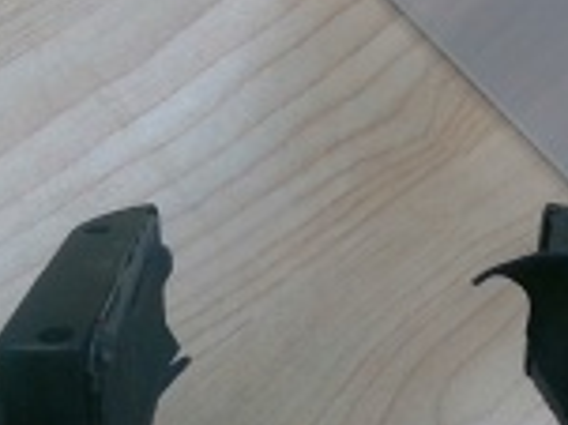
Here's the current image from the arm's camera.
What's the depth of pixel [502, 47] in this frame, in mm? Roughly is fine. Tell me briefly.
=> Roughly 192 mm.
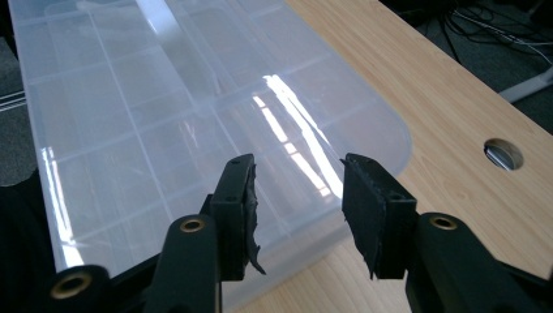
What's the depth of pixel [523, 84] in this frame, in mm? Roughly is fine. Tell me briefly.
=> Roughly 1332 mm.
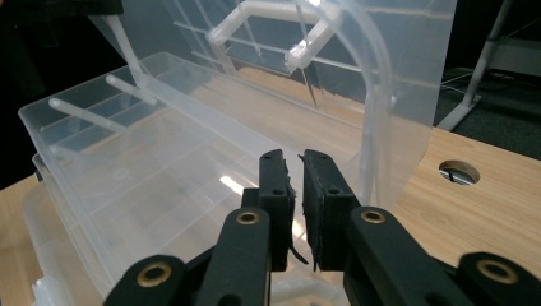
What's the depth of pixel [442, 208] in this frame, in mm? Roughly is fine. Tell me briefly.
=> Roughly 344 mm.
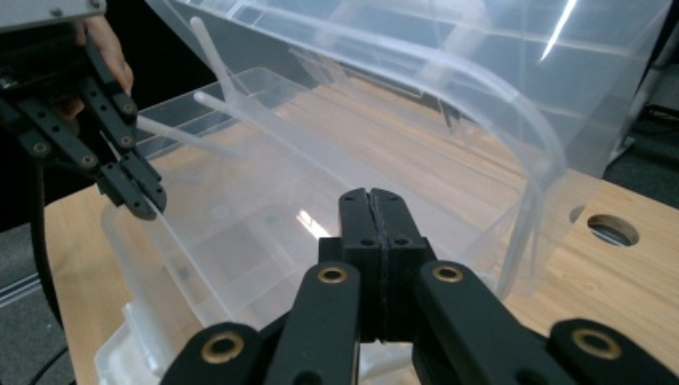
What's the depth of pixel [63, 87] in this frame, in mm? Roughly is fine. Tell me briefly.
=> Roughly 202 mm.
